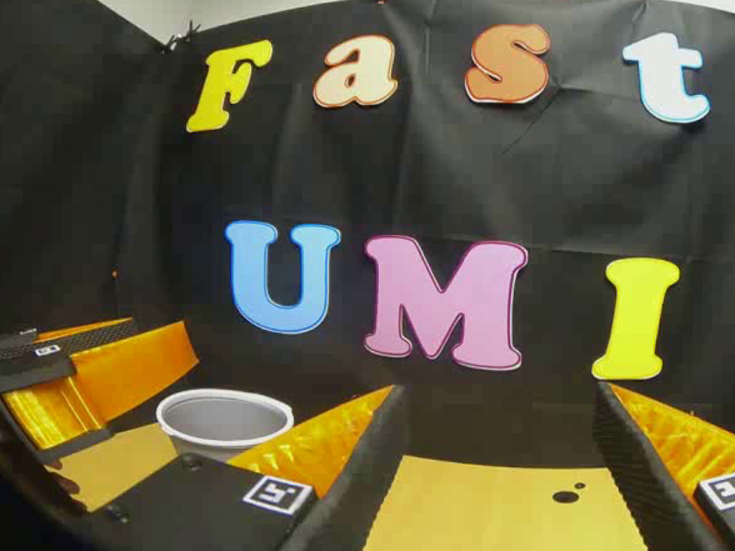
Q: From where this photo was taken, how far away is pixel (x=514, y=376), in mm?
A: about 768mm
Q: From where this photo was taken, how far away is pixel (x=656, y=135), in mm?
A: about 623mm
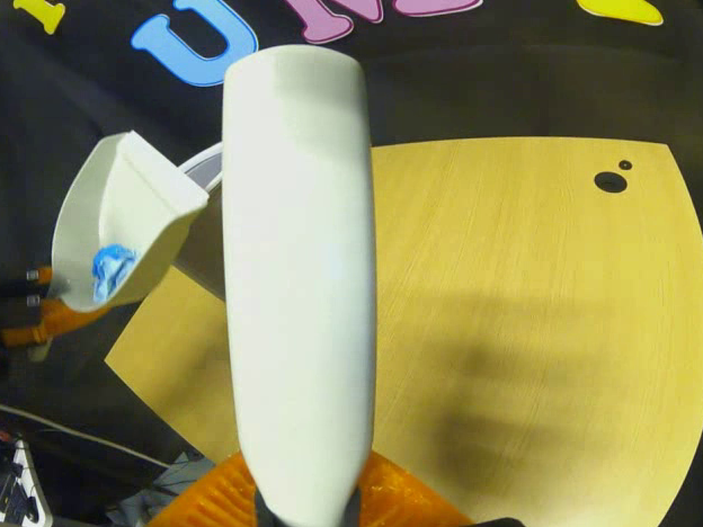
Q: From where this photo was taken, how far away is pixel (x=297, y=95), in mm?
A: about 81mm
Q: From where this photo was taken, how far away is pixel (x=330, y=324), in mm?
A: about 81mm
